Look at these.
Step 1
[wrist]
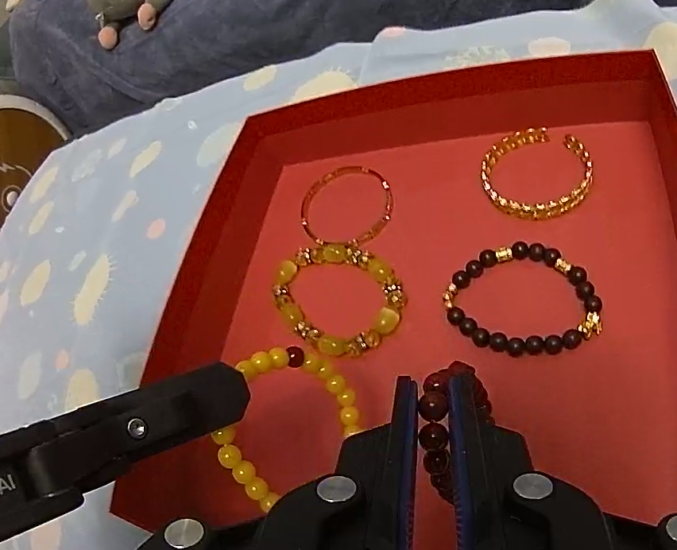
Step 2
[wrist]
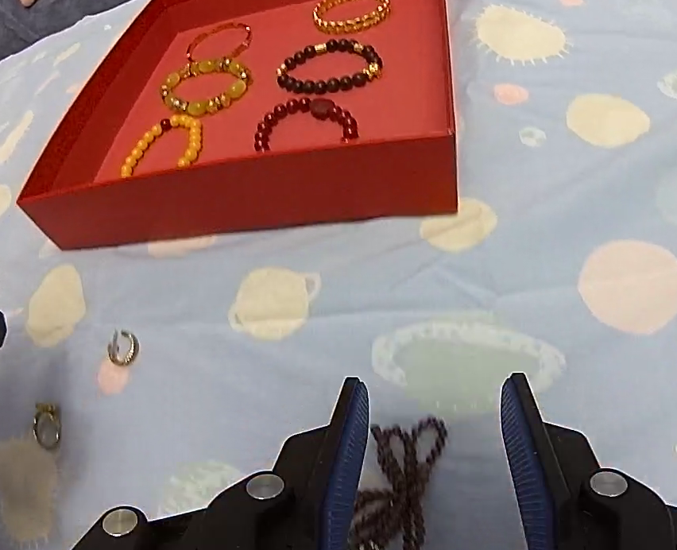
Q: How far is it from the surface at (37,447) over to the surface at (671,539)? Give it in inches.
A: 10.5
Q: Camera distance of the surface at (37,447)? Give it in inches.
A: 8.4
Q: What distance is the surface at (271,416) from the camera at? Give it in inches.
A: 7.5
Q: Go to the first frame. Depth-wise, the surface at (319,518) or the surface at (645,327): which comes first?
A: surface at (319,518)
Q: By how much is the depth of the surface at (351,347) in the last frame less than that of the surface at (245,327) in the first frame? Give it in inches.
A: 3.0
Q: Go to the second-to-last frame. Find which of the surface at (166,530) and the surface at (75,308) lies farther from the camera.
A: surface at (75,308)
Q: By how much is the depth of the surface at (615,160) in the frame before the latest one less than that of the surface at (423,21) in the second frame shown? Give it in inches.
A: 3.5
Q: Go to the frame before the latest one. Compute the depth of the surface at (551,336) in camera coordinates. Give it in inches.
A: 7.3
